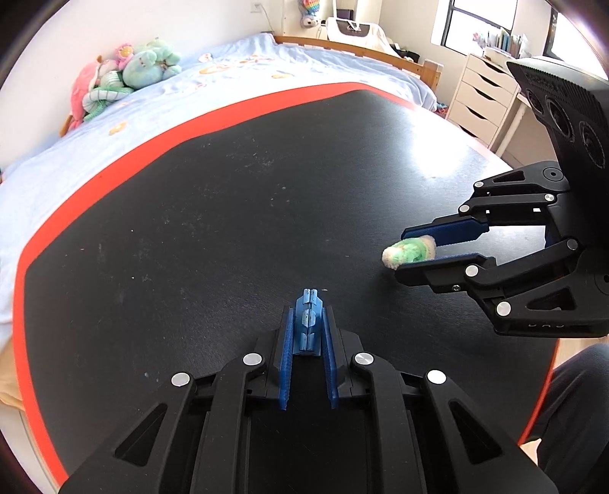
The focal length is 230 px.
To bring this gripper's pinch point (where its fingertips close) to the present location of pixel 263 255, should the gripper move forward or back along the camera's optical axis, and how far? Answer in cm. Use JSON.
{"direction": "forward", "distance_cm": 2.7}

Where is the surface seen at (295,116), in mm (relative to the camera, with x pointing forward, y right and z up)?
(271, -15, 187)

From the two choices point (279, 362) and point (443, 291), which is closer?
point (279, 362)

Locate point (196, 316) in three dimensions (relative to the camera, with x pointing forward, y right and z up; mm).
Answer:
(132, -69, -37)

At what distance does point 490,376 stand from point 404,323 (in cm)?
8.5

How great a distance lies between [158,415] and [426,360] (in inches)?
5.60

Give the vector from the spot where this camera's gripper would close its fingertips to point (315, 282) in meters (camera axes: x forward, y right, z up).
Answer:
(0.019, 0.005, 0.019)

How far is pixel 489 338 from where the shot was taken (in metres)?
0.128

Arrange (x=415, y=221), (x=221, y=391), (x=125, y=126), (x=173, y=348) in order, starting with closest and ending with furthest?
(x=221, y=391) → (x=173, y=348) → (x=415, y=221) → (x=125, y=126)

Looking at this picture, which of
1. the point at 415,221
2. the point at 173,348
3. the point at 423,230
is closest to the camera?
the point at 173,348

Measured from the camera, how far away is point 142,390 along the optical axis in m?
0.102

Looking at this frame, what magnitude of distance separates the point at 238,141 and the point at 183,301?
0.618 feet

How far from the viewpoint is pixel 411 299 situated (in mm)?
145

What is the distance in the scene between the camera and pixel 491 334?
0.426 feet

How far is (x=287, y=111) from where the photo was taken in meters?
0.281

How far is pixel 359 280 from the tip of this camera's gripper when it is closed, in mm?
45

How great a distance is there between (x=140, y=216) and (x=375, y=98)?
40.3 cm

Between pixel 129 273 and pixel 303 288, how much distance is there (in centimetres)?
13.6

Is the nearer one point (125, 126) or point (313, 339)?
point (313, 339)

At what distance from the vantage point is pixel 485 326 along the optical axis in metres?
0.134

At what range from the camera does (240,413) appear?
53 millimetres

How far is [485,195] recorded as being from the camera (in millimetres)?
120

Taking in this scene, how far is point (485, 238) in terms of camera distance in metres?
0.179

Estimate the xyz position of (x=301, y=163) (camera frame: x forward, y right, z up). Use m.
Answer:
(0.213, -0.005, 0.091)

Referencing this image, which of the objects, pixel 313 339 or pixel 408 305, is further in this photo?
pixel 408 305

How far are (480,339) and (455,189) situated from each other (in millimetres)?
162

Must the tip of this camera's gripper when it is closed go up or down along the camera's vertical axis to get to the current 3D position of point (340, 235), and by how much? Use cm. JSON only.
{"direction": "up", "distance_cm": 5.1}
